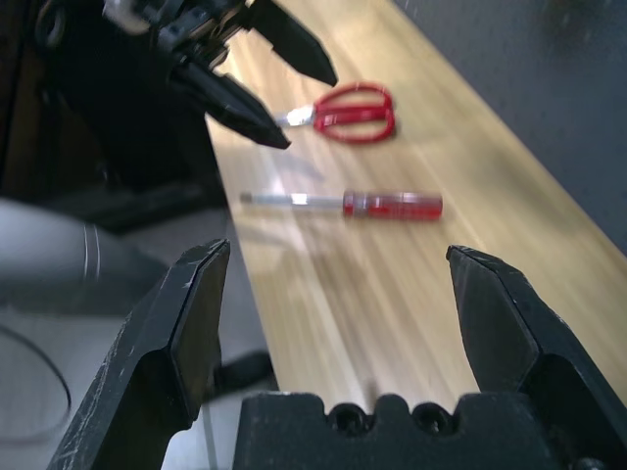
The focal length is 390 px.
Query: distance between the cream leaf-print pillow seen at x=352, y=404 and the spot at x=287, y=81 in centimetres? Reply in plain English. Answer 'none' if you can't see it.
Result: none
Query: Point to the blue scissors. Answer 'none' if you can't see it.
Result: none
